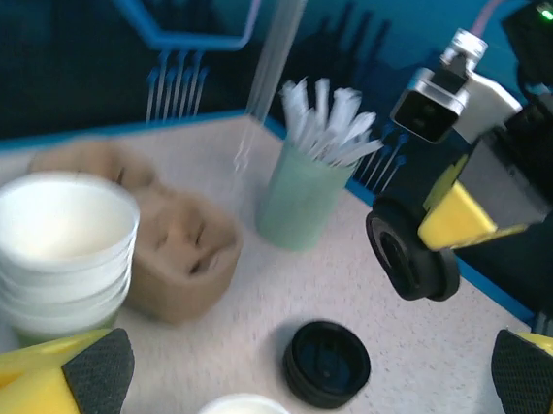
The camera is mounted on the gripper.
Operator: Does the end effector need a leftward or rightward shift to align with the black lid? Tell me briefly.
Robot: The black lid is positioned to the gripper's right.
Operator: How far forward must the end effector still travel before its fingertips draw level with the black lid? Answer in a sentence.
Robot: The forward distance from the fingertips along the tool axis to the black lid is 13.4 cm.
